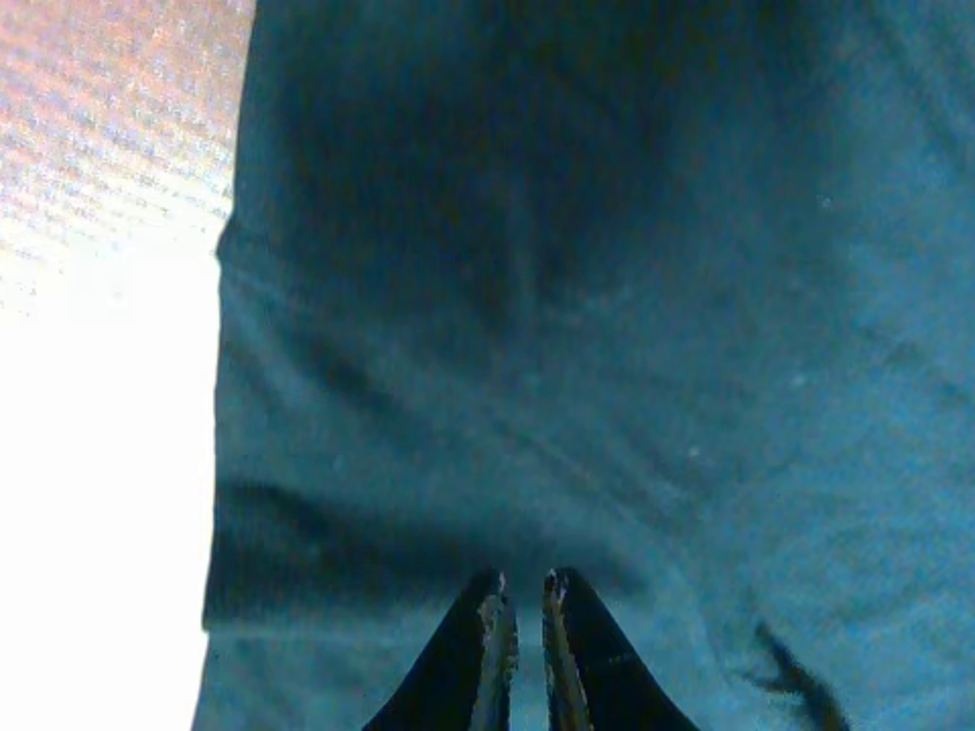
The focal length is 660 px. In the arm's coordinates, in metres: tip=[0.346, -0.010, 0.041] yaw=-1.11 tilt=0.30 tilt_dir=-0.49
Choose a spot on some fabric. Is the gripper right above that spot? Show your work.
Fabric: pixel (697, 321)
Spot straight below the gripper: (468, 458)
Gap right in the picture ≈ 0.050 m
Gap up in the picture ≈ 0.028 m
Picture right, in the arm's axes = (cos(yaw), sin(yaw)) = (cos(-1.11), sin(-1.11)) = (0.445, -0.896)
Picture up, in the arm's axes = (-sin(yaw), cos(yaw)) = (0.896, 0.445)
Move = gap right * picture right + gap up * picture up = 0.050 * (0.445, -0.896) + 0.028 * (0.896, 0.445) = (0.047, -0.032) m
Goal = tip + move = (0.346, -0.010) + (0.047, -0.032) = (0.393, -0.042) m
Length of the move = sqrt(0.047^2 + (-0.032)^2) = 0.057 m
Lined up (within 0.02 m)? 0.057 >= 0.02, so no
